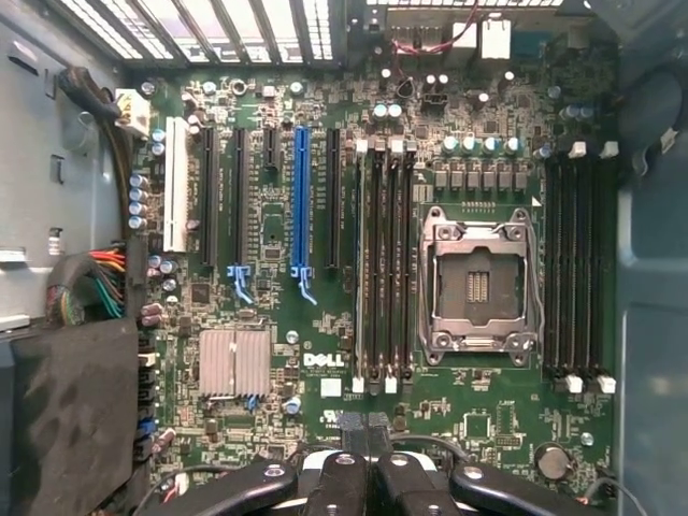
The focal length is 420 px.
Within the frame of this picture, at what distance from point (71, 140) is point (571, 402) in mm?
346

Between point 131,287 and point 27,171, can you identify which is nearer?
point 27,171

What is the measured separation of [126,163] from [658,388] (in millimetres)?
354

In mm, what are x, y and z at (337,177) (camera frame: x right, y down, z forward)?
(-4, -55, 276)

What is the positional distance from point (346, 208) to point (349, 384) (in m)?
0.117

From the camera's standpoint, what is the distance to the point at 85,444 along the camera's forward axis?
8.21 inches

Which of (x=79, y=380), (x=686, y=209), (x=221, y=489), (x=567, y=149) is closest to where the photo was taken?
(x=221, y=489)

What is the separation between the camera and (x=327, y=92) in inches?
11.10

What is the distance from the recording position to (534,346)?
277mm

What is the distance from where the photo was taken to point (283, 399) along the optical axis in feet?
0.921

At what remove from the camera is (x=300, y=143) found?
272mm

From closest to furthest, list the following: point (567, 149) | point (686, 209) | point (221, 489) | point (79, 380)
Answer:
point (221, 489)
point (79, 380)
point (686, 209)
point (567, 149)

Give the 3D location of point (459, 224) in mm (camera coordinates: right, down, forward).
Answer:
(76, -25, 276)

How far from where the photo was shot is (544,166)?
0.278m

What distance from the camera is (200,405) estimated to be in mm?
282

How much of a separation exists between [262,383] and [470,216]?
0.174 m

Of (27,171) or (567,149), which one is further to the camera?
(567,149)

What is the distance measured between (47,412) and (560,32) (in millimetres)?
349

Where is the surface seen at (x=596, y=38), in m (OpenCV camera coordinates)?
(0.161, -0.144, 0.267)

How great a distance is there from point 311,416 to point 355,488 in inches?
8.11

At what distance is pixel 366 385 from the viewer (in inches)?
10.76

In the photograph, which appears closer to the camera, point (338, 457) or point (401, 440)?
point (338, 457)

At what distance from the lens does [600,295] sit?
27.3 cm
